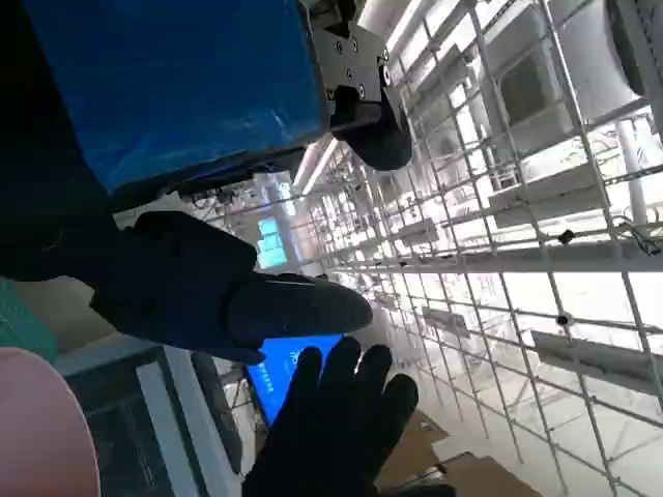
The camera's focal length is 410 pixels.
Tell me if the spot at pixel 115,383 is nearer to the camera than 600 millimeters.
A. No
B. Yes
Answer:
A
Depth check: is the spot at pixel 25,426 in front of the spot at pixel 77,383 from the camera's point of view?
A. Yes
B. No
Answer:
A
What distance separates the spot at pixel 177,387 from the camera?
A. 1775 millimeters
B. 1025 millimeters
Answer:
B
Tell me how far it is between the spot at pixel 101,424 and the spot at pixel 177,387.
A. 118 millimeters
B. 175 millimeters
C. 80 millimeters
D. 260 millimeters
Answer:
D
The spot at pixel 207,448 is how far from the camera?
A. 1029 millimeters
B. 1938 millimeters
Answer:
A
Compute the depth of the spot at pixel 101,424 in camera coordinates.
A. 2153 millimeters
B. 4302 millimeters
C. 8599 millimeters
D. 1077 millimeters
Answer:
D
